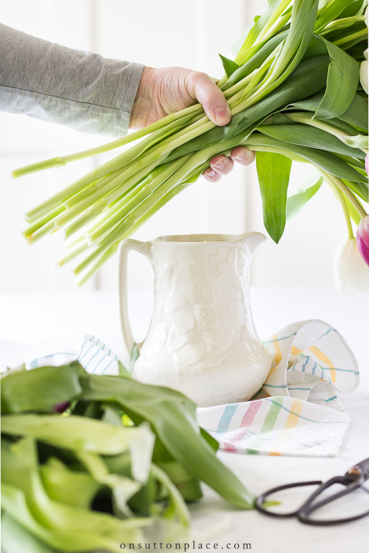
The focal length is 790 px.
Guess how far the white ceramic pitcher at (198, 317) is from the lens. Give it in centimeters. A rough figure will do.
The white ceramic pitcher at (198, 317) lies at roughly 86 cm from the camera.
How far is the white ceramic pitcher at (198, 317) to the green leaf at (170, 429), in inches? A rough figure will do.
Straight-line distance, the white ceramic pitcher at (198, 317) to the green leaf at (170, 429): 10 in.
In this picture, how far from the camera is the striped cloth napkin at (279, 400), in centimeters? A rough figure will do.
The striped cloth napkin at (279, 400) appears at a camera distance of 83 cm.
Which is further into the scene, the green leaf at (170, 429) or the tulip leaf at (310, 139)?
Out of the green leaf at (170, 429) and the tulip leaf at (310, 139), the one further from the camera is the tulip leaf.
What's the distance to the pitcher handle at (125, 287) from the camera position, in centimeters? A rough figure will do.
The depth of the pitcher handle at (125, 287) is 91 cm.
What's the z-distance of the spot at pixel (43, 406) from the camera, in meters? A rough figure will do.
In this image, the depth of the spot at pixel (43, 406) is roughly 0.60 m.
